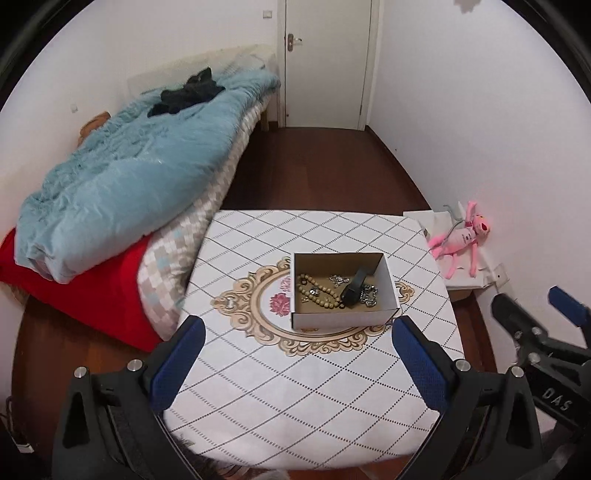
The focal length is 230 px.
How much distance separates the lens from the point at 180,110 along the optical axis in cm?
110.1

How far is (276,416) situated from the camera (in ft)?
0.95

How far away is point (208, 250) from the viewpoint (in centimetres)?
50.2

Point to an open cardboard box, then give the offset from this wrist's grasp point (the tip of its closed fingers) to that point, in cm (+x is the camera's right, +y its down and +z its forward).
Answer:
(345, 318), offset (8.0, 7.5, 22.4)

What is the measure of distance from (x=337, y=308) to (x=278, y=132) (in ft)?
7.03

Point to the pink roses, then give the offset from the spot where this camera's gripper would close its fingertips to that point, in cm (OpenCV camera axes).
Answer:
(280, 305), offset (-3.2, 6.8, 29.1)

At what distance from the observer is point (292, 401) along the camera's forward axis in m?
0.31

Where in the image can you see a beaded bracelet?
(320, 294)

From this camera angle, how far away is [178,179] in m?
0.50

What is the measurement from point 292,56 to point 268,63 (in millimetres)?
273

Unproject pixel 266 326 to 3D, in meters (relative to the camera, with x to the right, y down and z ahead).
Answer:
(-0.056, 0.137, 0.392)

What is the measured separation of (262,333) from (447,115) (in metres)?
1.34

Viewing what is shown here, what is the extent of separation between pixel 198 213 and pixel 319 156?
1398mm

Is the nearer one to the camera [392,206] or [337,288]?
[337,288]

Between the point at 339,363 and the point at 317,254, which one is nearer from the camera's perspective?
the point at 339,363

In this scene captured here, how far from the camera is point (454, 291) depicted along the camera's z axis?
2.502 feet

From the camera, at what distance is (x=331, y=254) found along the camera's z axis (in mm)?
414

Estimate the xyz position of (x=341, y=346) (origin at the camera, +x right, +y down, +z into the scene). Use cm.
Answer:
(7.8, 16.9, 37.1)

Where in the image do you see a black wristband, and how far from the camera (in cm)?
(354, 290), 39.3 cm

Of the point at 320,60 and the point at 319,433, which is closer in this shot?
the point at 319,433

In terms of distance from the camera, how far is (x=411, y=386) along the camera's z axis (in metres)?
0.31
